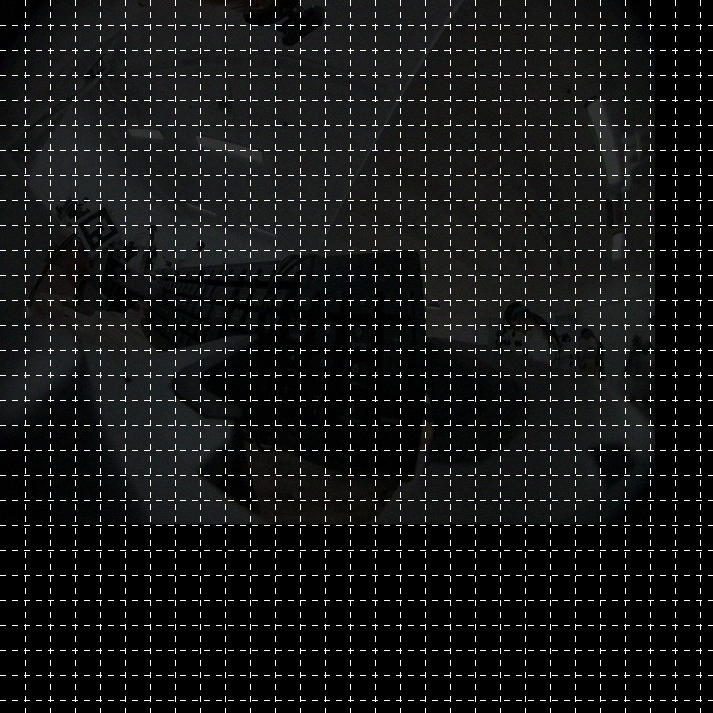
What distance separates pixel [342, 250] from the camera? I'd say 5.80 m.
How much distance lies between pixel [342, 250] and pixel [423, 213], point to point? My estimate is 3.20 m.
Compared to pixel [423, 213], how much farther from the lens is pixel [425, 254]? Something like 1.55 m.
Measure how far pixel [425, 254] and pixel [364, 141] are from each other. 3.73 m
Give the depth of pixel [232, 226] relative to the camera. Approximately 5.82 m.
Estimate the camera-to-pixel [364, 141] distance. Its depth is about 2.16 m.
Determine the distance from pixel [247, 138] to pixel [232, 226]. 3.90 m or so.
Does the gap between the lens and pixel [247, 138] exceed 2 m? Yes
